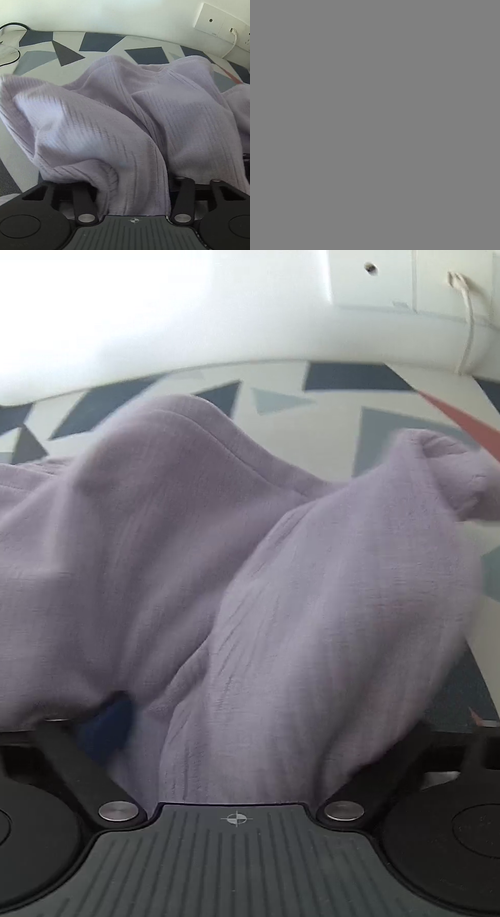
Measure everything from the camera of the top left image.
Question: Estimate how far from the lens the surface at column 77, row 208 is. Reply in plain English.
Answer: The z-distance from the camera to the surface at column 77, row 208 is 6.7cm.

Question: please estimate depth for the surface at column 98, row 38
Reply in plain English.
Answer: As far as I can tell, the surface at column 98, row 38 is 37.6cm from the camera.

Question: Tell me the distance from the viewpoint to the surface at column 22, row 142. Reply in plain English.
Answer: Along the camera's viewing axis, the surface at column 22, row 142 is 10.2cm out.

Question: Between the surface at column 147, row 43 and the surface at column 241, row 237, which is at greater depth? Reply in plain English.
Answer: Of the surface at column 147, row 43 and the surface at column 241, row 237, the one with the larger depth is the surface at column 147, row 43.

